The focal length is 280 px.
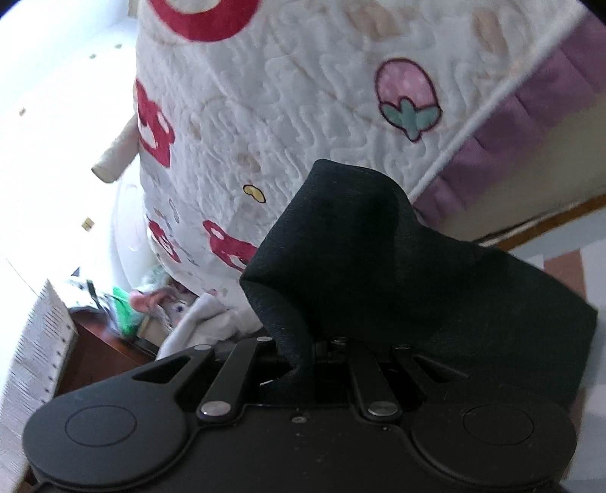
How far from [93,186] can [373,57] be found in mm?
1730

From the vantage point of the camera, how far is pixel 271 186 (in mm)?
399

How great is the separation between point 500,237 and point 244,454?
341 mm

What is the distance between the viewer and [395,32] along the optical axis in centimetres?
15.6

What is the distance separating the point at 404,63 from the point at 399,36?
25 mm

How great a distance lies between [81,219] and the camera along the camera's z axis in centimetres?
124.9

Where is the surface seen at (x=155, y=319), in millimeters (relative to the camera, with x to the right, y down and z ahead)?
(-600, 256, 1054)

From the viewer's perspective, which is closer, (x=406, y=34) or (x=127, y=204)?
(x=406, y=34)

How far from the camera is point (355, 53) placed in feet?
0.62

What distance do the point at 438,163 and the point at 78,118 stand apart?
221.0 centimetres

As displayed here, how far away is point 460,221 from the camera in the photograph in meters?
0.29

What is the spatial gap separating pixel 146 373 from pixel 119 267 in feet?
4.99

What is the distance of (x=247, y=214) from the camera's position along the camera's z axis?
493 millimetres

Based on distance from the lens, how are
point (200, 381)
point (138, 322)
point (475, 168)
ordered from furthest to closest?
point (138, 322), point (475, 168), point (200, 381)

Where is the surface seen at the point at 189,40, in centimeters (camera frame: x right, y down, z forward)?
(-12.9, -25.7, 24.0)

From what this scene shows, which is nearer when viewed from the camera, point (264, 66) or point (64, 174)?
point (264, 66)

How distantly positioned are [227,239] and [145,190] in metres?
0.36

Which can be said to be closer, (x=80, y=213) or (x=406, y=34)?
(x=406, y=34)

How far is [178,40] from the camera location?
24.6cm

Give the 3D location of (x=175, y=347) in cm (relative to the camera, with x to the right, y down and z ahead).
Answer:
(-23.7, 17.1, 48.7)

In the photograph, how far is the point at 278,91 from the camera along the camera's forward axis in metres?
0.26

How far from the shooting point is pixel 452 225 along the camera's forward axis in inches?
11.82

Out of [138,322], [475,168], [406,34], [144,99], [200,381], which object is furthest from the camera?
[138,322]
